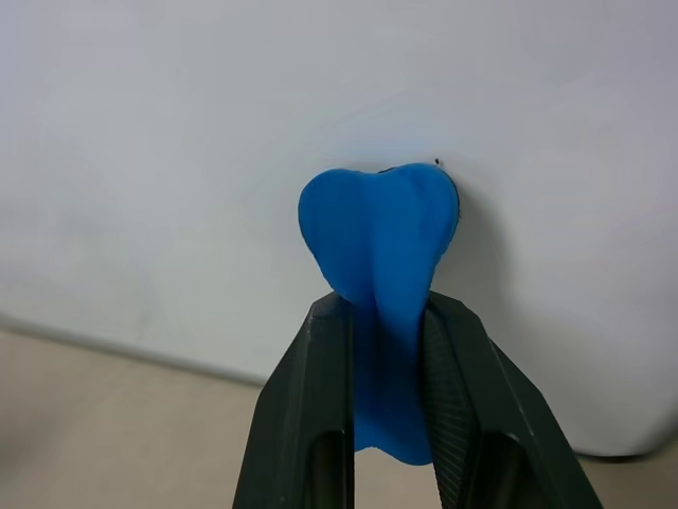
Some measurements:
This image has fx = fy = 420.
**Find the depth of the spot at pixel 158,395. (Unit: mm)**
I'd estimate 187 mm.

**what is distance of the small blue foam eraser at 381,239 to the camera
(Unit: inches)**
The depth is 3.4 in.

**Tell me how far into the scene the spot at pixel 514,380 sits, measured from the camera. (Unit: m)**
The spot at pixel 514,380 sits about 0.066 m away.

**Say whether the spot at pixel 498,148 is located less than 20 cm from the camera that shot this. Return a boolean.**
true

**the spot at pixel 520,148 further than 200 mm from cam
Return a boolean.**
false

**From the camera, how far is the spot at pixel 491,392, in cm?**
Close to 6.3 cm.

